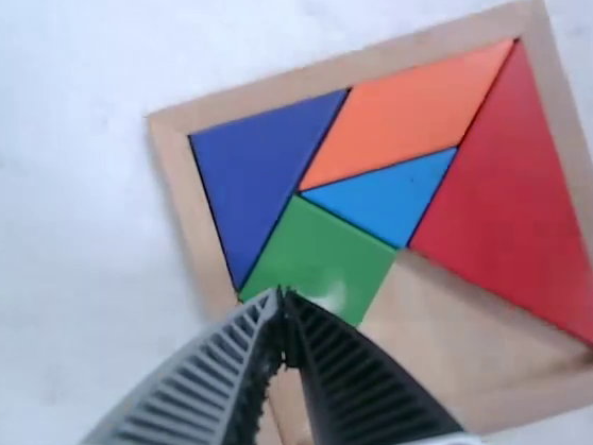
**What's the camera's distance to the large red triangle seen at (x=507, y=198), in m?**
0.143

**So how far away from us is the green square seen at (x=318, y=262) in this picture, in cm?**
14.5

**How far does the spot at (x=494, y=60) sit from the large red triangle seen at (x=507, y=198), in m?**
0.042

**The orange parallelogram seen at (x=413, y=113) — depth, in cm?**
14.4

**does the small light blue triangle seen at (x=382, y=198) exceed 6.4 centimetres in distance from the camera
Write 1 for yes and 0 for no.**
1

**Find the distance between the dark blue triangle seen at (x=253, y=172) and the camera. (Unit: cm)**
14.6

